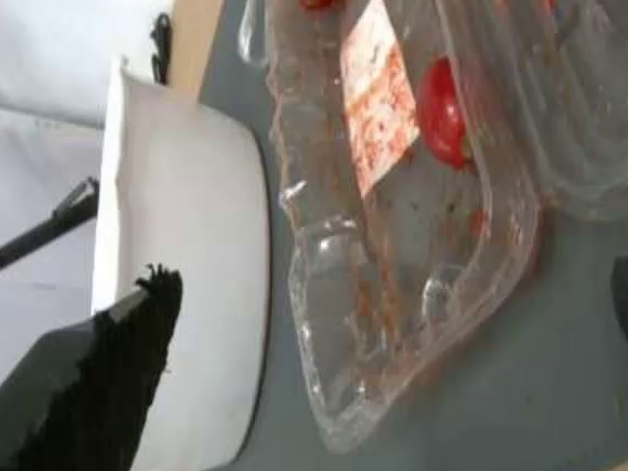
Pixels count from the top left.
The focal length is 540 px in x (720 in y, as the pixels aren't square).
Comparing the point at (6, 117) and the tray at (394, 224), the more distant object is the point at (6, 117).
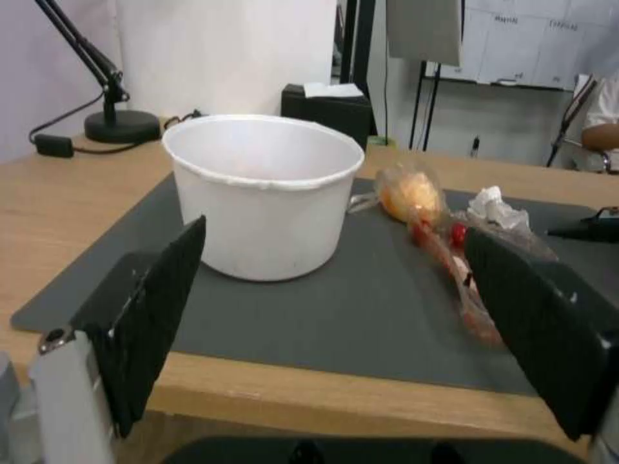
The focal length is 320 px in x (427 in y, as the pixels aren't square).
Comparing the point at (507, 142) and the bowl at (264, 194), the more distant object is the point at (507, 142).
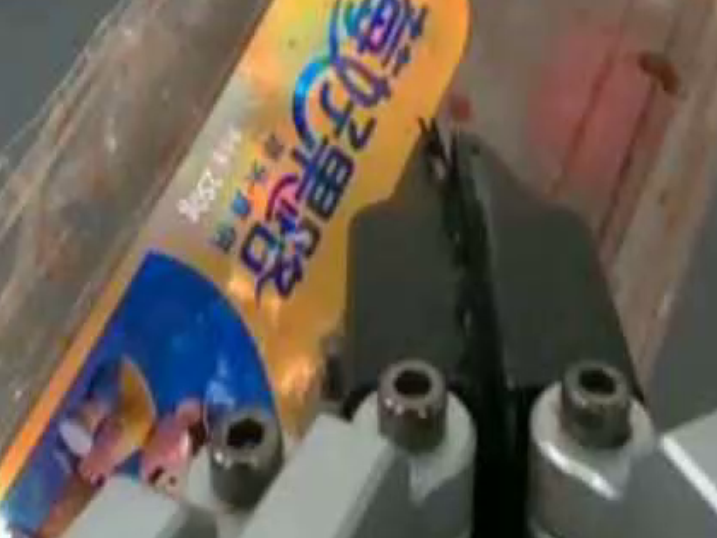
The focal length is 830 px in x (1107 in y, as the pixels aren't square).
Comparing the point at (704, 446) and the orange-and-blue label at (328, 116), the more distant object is the orange-and-blue label at (328, 116).
